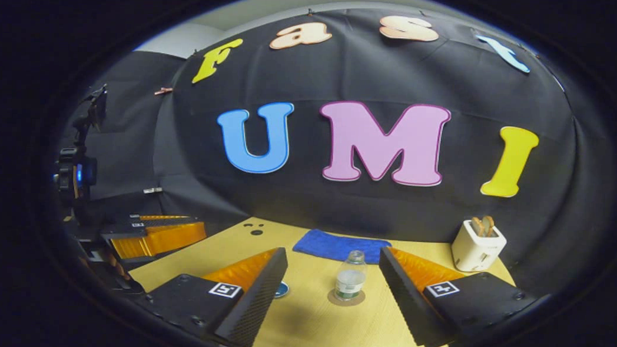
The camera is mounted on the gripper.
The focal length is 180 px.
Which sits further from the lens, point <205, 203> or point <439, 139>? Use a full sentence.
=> Of point <439, 139> and point <205, 203>, the more distant from the viewpoint is point <205, 203>.
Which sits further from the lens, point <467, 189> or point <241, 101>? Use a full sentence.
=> Of point <241, 101> and point <467, 189>, the more distant from the viewpoint is point <241, 101>.
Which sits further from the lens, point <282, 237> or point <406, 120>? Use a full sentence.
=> Of point <406, 120> and point <282, 237>, the more distant from the viewpoint is point <282, 237>.
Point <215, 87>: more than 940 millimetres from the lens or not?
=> No
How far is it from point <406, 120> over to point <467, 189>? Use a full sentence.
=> Measured in 3D, the distance from point <406, 120> to point <467, 189> is 345 millimetres.
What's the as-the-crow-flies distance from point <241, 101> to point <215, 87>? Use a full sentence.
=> The Euclidean distance from point <241, 101> to point <215, 87> measures 159 millimetres.
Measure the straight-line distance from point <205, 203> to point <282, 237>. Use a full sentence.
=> distance from point <205, 203> to point <282, 237> is roughly 433 millimetres
